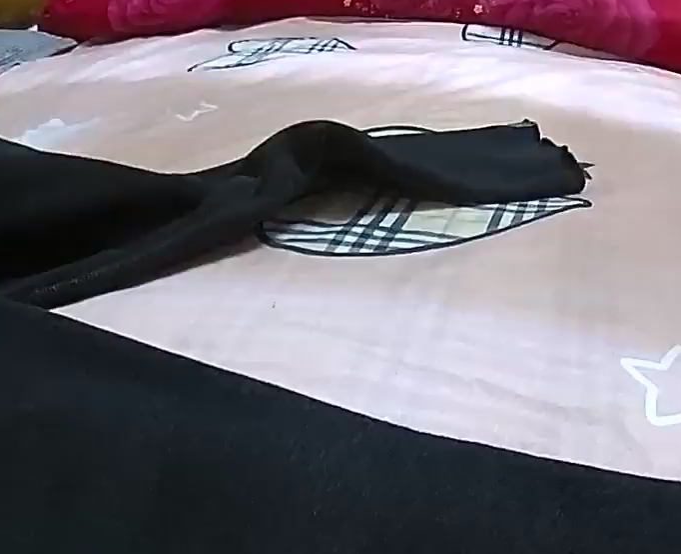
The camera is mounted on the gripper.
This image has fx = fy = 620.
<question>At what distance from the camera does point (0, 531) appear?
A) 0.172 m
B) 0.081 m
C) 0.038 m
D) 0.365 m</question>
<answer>A</answer>
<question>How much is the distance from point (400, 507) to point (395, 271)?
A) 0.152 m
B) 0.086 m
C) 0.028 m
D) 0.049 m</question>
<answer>A</answer>
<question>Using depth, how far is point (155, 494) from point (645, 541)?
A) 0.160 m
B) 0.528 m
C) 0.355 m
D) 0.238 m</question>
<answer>A</answer>
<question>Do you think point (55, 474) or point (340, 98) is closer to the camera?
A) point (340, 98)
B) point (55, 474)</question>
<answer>B</answer>
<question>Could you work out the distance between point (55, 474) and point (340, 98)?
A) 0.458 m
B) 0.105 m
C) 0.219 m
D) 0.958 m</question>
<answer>A</answer>
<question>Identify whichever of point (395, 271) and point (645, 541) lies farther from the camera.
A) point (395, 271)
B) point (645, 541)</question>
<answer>A</answer>
